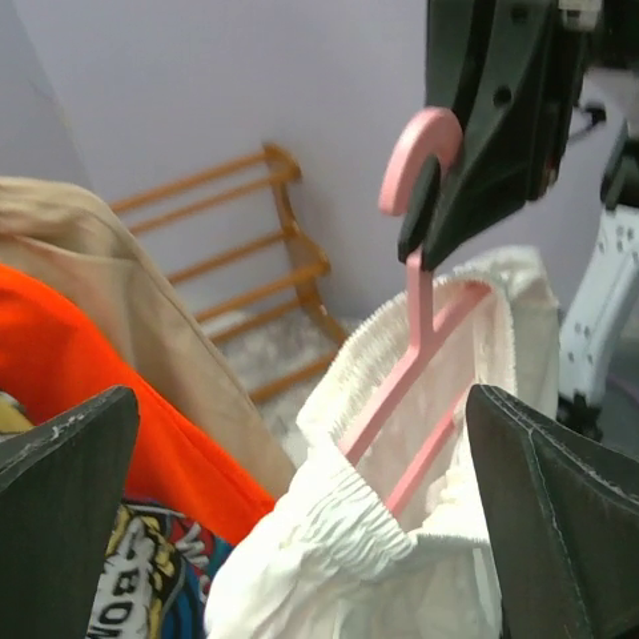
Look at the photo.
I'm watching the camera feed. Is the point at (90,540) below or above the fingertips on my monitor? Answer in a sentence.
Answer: In the photo, the point at (90,540) is below the fingertips.
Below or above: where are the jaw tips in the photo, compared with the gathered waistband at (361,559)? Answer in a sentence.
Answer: The jaw tips appear above the gathered waistband at (361,559) in the photo.
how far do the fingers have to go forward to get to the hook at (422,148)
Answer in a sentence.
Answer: To be level with the hook at (422,148), the gripper must still advance 0.122 m.
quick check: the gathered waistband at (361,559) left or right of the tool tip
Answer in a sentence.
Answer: Compared with the jaws, the gathered waistband at (361,559) is off to the right.
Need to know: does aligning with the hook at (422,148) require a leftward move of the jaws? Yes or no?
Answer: No
